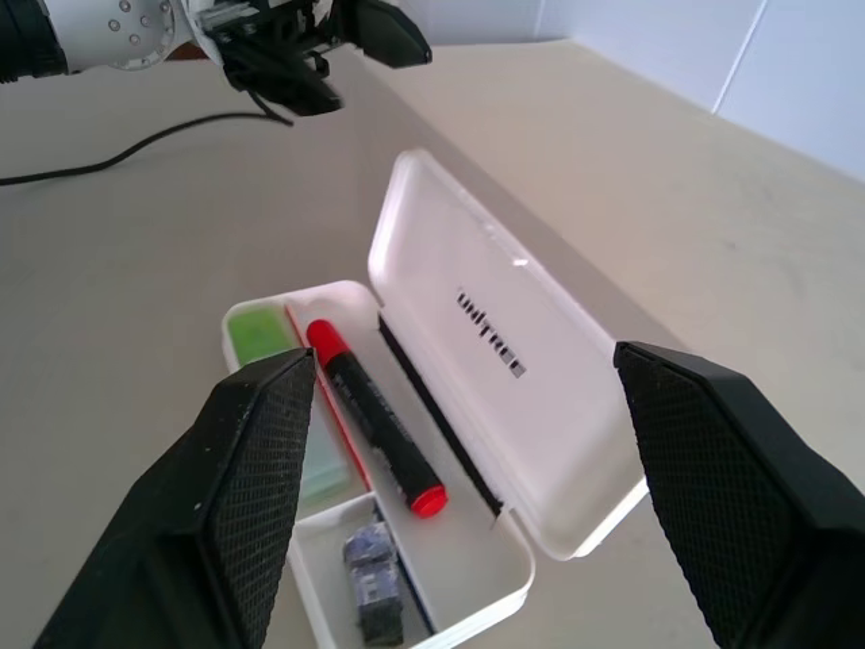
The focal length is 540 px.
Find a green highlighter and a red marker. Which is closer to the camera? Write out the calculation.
Green highlighter: at (260, 331), depth ≈ 29.1 cm
Red marker: at (425, 494), depth ≈ 22.3 cm
Depths: 22.3 < 29.1
Closer: red marker
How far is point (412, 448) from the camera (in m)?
0.240
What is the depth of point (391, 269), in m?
0.310
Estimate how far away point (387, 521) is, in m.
0.228
